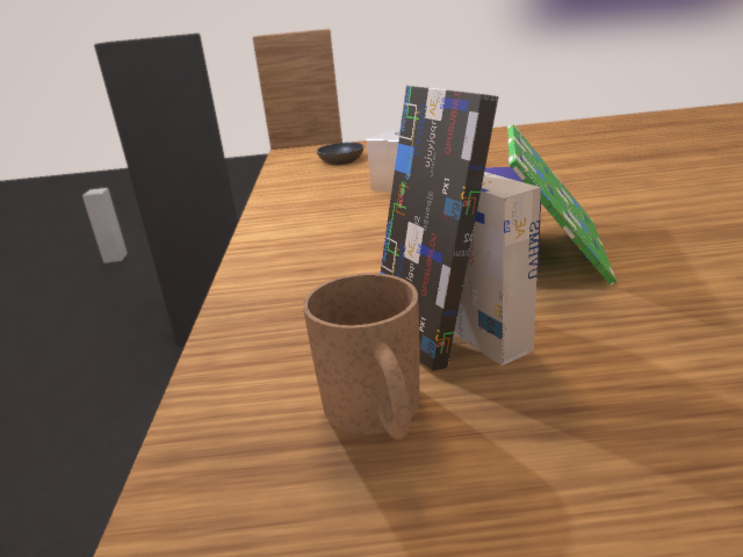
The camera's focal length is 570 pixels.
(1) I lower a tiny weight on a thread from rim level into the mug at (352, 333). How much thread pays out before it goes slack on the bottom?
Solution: 80 millimetres
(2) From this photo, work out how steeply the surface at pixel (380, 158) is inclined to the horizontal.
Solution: 90°
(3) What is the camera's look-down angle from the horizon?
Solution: 26°
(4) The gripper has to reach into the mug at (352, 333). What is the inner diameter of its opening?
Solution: 68 millimetres
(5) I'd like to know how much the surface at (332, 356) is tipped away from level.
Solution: 88°
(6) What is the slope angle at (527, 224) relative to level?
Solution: 90°
